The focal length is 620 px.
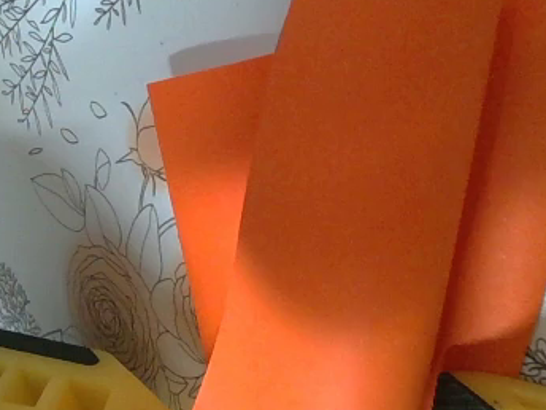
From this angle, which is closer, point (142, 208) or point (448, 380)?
point (448, 380)

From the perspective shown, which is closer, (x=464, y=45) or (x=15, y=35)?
(x=464, y=45)

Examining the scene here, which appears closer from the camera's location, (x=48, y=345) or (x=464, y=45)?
(x=464, y=45)

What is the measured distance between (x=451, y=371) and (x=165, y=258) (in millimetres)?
67

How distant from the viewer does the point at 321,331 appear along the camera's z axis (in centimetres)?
9.2

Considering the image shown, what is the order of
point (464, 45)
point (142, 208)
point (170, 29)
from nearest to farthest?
point (464, 45) < point (170, 29) < point (142, 208)

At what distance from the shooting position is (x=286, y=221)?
0.303 ft

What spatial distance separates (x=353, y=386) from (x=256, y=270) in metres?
0.02

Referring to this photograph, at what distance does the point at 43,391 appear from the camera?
5.03 inches

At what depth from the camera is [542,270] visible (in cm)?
8.6

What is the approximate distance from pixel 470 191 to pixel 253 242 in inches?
1.25

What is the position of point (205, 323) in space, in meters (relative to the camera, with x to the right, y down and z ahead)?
(-0.014, 0.024, 0.127)

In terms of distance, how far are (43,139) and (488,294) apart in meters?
0.12

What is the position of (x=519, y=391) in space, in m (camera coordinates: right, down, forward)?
(0.032, 0.024, 0.087)

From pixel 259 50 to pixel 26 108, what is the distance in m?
0.09

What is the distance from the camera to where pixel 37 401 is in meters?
0.13

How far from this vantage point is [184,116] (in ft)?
0.38

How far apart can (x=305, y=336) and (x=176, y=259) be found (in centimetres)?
5.0

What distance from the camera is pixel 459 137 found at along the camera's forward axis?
0.08 metres

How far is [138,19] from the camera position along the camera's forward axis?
0.404ft

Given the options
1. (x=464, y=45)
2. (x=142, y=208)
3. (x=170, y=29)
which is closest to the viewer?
(x=464, y=45)

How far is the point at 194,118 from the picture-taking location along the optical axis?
11.4cm

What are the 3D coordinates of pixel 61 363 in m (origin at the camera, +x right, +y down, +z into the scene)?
(-0.047, 0.035, 0.136)
